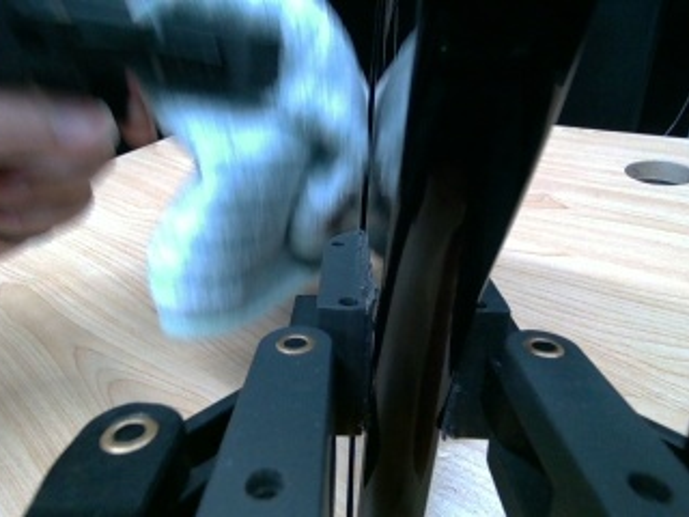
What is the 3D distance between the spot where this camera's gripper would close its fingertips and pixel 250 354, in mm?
159

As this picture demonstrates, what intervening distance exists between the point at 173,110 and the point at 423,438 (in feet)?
0.463

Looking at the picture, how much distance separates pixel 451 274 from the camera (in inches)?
2.51

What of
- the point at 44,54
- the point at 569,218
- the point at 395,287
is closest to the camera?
the point at 395,287

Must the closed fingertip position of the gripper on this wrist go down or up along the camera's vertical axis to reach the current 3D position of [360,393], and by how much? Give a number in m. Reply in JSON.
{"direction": "down", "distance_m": 0.017}

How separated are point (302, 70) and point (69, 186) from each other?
11.3cm

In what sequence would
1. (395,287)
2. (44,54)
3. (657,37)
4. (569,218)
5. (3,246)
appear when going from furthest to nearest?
(657,37), (569,218), (3,246), (44,54), (395,287)

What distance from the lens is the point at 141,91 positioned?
0.561 ft

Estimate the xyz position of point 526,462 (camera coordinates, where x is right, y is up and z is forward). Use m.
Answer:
(0.026, -0.030, 0.067)

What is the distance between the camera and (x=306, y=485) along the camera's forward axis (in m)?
0.049

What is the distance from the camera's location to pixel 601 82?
1.428 meters

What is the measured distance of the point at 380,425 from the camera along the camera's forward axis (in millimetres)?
79

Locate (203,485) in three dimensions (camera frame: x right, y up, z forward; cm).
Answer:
(-1.9, -3.0, 6.2)

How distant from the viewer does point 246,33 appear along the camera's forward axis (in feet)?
0.527

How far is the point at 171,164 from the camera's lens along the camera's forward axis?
1.742ft

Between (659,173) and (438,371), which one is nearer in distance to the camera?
(438,371)

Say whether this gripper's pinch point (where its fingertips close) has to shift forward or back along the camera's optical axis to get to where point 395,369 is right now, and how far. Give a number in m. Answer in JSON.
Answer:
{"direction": "back", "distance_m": 0.039}

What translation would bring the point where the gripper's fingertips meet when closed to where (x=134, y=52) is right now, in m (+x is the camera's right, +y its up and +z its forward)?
(-0.081, 0.075, 0.044)

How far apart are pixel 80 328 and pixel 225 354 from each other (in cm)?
10.5

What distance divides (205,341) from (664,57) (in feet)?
5.240

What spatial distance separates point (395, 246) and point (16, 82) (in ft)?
0.512

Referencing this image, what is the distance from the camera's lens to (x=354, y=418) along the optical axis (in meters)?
0.084

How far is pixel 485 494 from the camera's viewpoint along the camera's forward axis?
17.2cm

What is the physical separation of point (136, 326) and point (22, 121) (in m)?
0.156

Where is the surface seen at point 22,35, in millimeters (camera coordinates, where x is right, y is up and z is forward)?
(-99, 69, 145)

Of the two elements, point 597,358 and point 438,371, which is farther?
point 597,358

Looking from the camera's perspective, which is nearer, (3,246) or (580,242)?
(3,246)
